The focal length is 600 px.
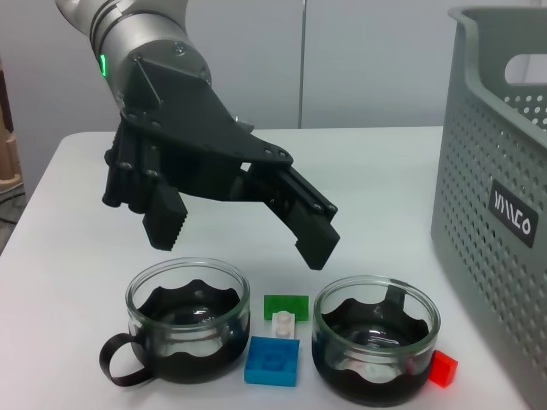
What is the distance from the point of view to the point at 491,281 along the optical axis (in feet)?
1.272

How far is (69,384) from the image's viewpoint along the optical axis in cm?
37.6

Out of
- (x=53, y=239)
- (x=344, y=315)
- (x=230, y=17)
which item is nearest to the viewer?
(x=344, y=315)

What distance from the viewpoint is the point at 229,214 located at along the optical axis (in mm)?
568

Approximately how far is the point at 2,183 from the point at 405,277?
197.1 centimetres

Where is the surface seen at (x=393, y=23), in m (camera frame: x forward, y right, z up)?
(0.769, 0.153, 0.232)

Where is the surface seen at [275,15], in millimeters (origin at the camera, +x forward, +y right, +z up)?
(765, 3, 239)

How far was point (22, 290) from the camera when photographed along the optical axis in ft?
1.513

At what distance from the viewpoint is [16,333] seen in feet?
1.370

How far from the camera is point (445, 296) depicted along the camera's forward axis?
1.497ft

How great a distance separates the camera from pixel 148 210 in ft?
0.983

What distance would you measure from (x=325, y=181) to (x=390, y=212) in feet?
0.292

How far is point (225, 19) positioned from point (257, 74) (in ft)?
0.265

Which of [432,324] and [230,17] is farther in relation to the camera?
[230,17]

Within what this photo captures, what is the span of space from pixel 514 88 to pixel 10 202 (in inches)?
77.48

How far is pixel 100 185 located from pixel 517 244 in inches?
16.49

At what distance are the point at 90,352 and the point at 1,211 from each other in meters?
1.848

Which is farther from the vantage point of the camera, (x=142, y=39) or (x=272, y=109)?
(x=272, y=109)

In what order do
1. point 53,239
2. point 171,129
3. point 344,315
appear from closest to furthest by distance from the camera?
point 171,129
point 344,315
point 53,239

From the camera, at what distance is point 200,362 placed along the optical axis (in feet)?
1.187

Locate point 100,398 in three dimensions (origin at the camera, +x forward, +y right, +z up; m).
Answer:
(0.365, -0.101, -0.114)

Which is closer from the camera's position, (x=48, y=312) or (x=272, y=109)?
(x=48, y=312)

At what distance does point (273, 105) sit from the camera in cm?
82.4
